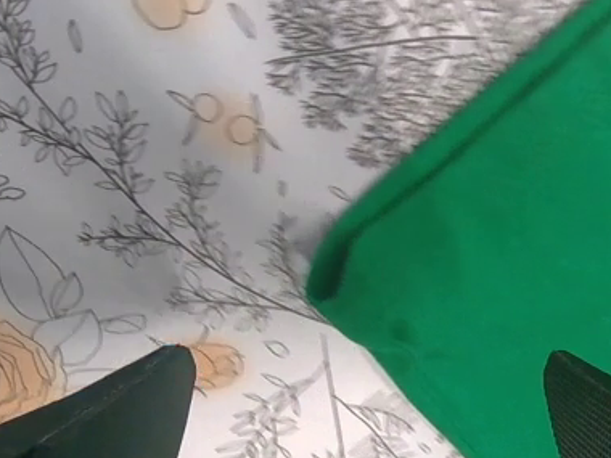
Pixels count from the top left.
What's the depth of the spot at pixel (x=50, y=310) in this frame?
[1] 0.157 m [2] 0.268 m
[1]

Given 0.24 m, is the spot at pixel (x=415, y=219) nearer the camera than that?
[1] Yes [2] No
[1]

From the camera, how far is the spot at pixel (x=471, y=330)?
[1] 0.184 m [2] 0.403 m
[1]

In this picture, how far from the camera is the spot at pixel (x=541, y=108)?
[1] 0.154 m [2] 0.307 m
[1]

